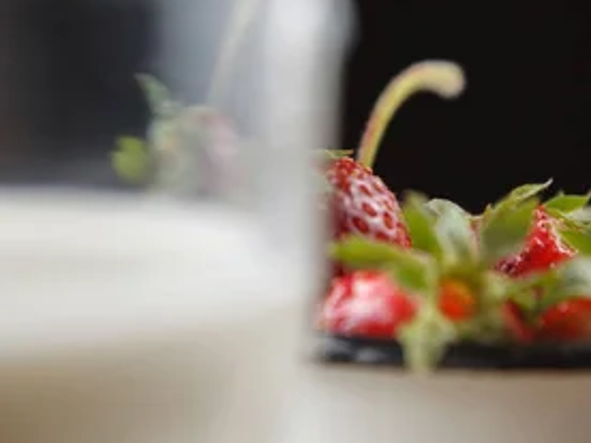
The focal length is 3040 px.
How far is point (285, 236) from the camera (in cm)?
33.4
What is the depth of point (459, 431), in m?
0.37
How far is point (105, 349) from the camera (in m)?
0.32
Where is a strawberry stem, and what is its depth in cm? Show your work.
Location: (401, 93)
Endpoints: (358, 144), (455, 63)
Size in the image = √((455 − 358)² + (144 − 63)²) = 126 px
Physical size ≈ 1.8 cm
Distance = focal length × physical size ÷ size in the image = 3040 × 1.8 ÷ 126 = 43.4 cm
